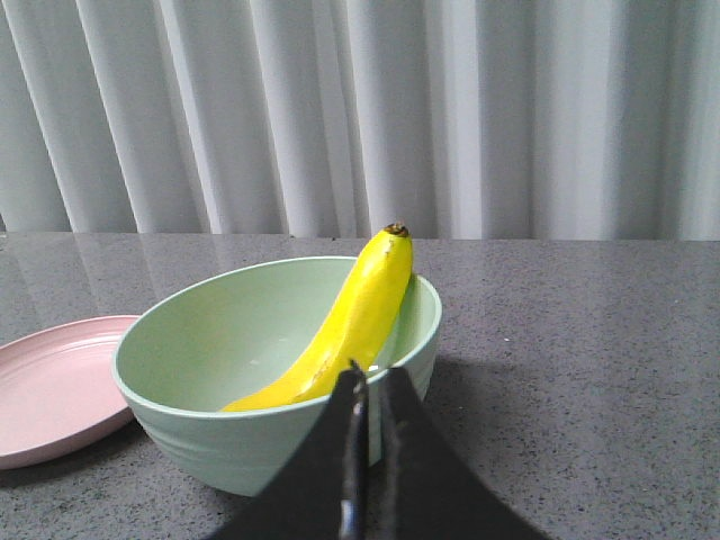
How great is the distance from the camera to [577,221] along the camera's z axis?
68.6cm

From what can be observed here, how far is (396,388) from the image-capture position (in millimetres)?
102

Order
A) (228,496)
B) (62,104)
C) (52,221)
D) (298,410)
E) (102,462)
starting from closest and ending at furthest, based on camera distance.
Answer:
(298,410), (228,496), (102,462), (62,104), (52,221)

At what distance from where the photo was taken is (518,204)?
716mm

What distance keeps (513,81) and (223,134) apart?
41.5 centimetres

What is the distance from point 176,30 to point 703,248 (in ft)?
2.33

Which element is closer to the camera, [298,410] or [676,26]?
[298,410]

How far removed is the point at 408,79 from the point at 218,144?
303 mm

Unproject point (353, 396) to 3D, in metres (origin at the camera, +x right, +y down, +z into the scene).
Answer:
(-0.002, 0.025, 0.099)

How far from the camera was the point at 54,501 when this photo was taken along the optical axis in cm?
35.2

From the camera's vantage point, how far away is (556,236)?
2.337 ft

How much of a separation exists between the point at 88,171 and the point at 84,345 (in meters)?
0.51

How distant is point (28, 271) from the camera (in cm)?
79.7

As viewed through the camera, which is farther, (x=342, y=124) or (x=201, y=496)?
(x=342, y=124)

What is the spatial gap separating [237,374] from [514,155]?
0.45 m

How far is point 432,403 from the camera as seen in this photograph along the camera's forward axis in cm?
40.3

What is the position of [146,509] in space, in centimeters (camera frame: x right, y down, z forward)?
(-13.2, 15.2, 33.7)

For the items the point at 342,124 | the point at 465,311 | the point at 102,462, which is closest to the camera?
the point at 102,462

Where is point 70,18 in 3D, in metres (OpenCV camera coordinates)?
(-0.444, -0.361, 0.838)

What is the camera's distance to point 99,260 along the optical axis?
2.668 feet

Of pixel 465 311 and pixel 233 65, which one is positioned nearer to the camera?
pixel 465 311

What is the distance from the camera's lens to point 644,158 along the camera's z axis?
0.64 meters

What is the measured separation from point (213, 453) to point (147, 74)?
0.71 m
